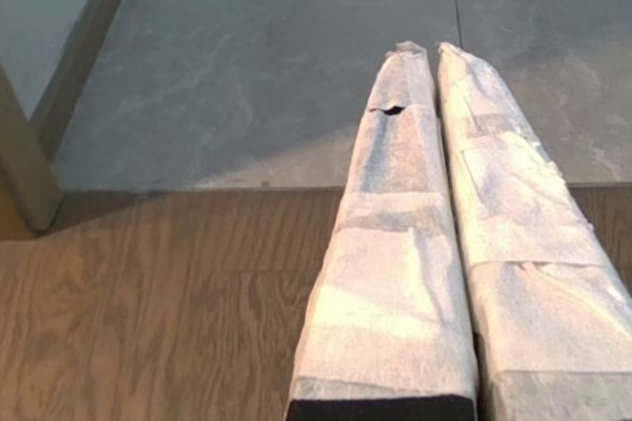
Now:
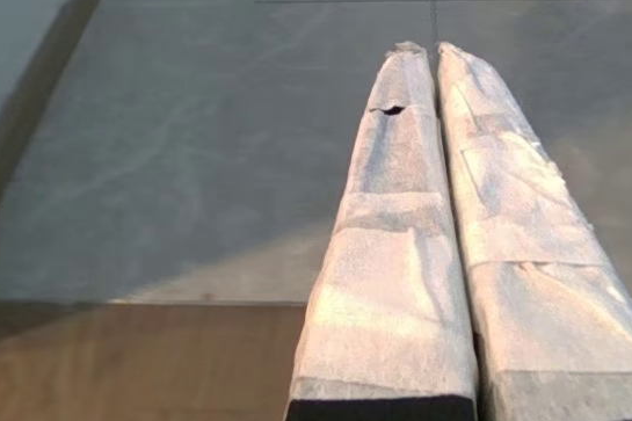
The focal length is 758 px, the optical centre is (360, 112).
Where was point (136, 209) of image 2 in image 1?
[195, 117]
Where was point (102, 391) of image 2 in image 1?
[180, 257]
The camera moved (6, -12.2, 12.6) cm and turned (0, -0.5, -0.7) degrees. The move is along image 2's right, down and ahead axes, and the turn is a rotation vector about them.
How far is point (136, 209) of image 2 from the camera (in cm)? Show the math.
Match in image 1: (195, 117)
Lens distortion: small
Without the rotation = (195, 117) rotated by (0, 0.5, 0.7) degrees = (202, 115)
Parallax in y = 115 - 209 = -94 px
Pixels from centre = 115 - 112 = 3 px
Depth = (focal length · move down - pixels from centre · move ahead) / parallax = (758 · (-12.2) - 3 · 12.6) / (-94) = (-9247.6 - 37.8) / (-94) = -9285.4 / (-94) = 98.8 cm
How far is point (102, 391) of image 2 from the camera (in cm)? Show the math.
Match in image 1: (180, 257)
Lens distortion: small
Without the rotation = (180, 257) rotated by (0, 0.5, 0.7) degrees = (185, 255)
Parallax in y = 255 - 391 = -136 px
Pixels from centre = 255 - 112 = 143 px
Depth = (focal length · move down - pixels from centre · move ahead) / parallax = (758 · (-12.2) - 143 · 12.6) / (-136) = (-9247.6 - 1801.8) / (-136) = -11049.4 / (-136) = 81.2 cm
